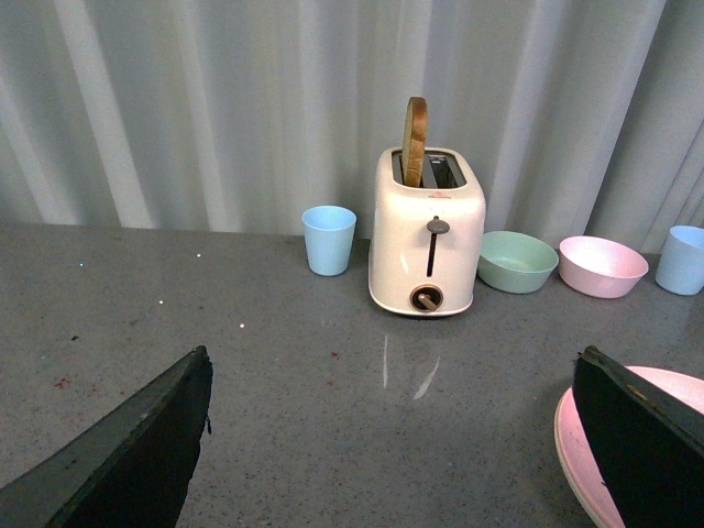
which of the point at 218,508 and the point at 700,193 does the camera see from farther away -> The point at 700,193.
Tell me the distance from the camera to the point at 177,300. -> Around 597 millimetres.
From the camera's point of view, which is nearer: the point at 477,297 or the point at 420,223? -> The point at 420,223.
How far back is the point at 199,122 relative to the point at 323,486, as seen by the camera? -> Around 291 millimetres.
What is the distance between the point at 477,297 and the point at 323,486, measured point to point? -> Around 354 millimetres.
